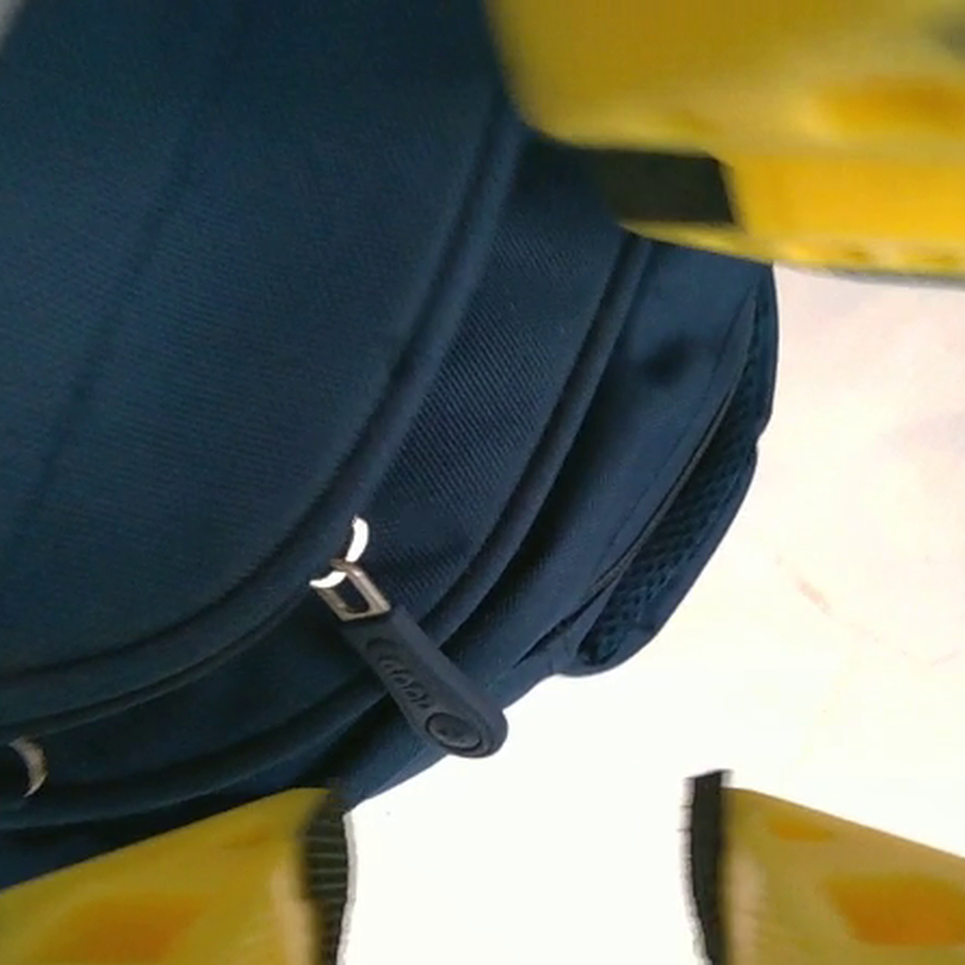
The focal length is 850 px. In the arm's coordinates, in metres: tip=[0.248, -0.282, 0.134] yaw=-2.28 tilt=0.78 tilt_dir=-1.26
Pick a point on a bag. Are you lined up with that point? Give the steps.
Bag: pixel (137, 324)
Spot straight below the gripper: (287, 759)
Error right in the image: about -0.043 m
Error up in the image: about 0.056 m
Image right, in the arm's axes = (cos(yaw), sin(yaw)) = (cos(-2.28), sin(-2.28)) = (-0.651, -0.759)
Image up, in the arm's axes = (-sin(yaw), cos(yaw)) = (0.759, -0.651)
Move = error right * image right + error up * image up = -0.043 * (-0.651, -0.759) + 0.056 * (0.759, -0.651) = (0.070, -0.004) m
Target = tip + move = (0.248, -0.282) + (0.070, -0.004) = (0.318, -0.286) m
Distance to move = sqrt(0.070^2 + (-0.004)^2) = 0.070 m
Lined up (within 0.02 m)? 0.070 >= 0.02, so no
